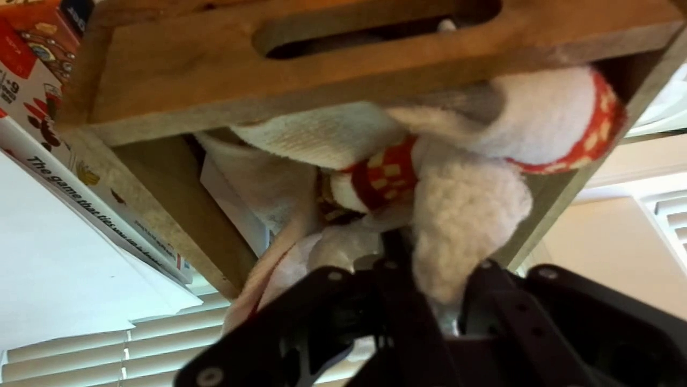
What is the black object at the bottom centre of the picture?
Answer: A robot gripper
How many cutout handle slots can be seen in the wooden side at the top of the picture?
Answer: One
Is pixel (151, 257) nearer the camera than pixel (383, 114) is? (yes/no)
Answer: No
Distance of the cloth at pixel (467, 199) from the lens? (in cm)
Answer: 12.2 cm
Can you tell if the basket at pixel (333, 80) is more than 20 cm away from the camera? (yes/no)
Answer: No
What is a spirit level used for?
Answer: It is used to check whether a surface is perfectly horizontal or vertical.
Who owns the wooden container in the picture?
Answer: The photo doesn't show who owns it, so I can't tell.
